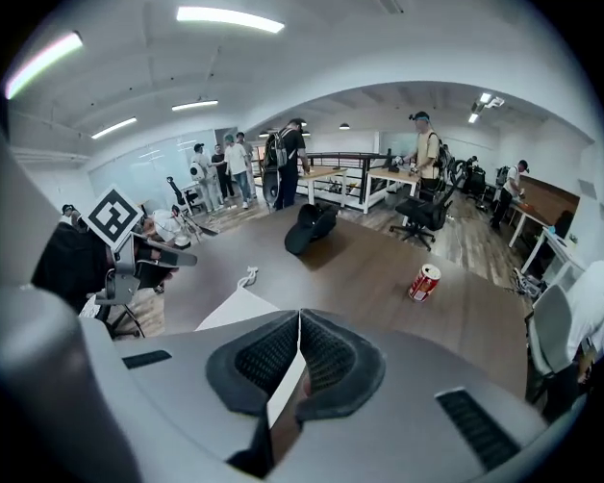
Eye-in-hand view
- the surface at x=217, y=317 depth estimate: 0.3 m
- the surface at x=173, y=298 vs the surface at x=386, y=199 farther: the surface at x=386, y=199
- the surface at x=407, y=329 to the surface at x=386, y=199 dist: 3.3 m
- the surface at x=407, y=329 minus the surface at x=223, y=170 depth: -3.3 m
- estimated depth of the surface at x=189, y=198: 3.2 m
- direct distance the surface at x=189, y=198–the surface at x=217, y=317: 4.2 m
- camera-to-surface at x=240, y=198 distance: 3.9 m
